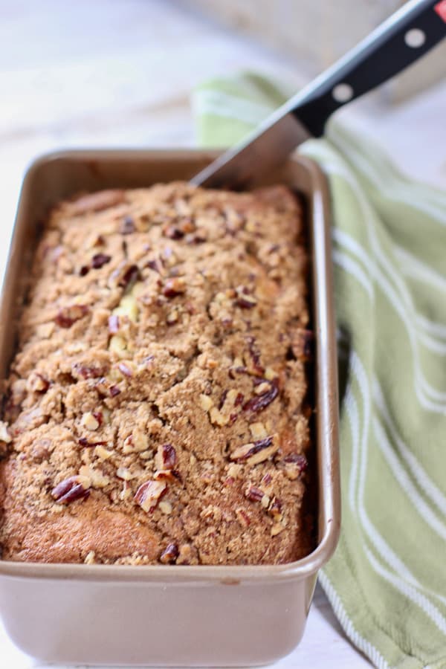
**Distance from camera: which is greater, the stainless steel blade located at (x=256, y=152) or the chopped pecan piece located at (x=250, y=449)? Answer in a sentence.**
The stainless steel blade is farther.

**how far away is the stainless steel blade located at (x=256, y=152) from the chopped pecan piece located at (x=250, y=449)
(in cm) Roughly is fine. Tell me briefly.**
Looks like 15 centimeters.

